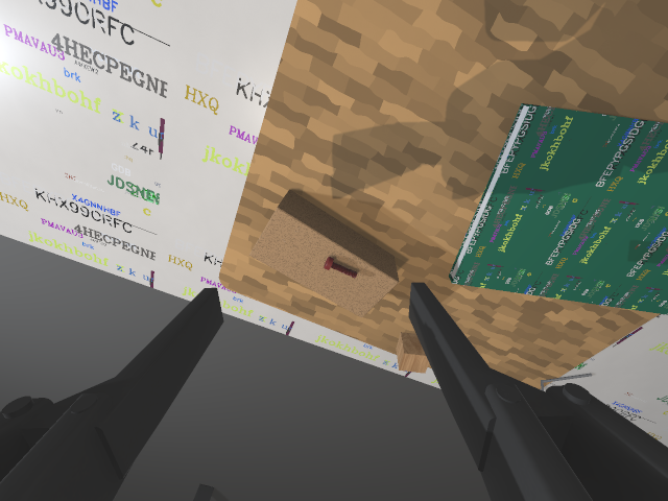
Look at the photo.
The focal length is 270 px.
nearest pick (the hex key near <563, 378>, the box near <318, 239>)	the box
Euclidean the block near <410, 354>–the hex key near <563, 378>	220 millimeters
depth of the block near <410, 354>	313 millimeters
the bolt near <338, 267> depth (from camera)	233 millimeters
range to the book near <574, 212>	230 millimeters
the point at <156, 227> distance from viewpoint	292 millimeters
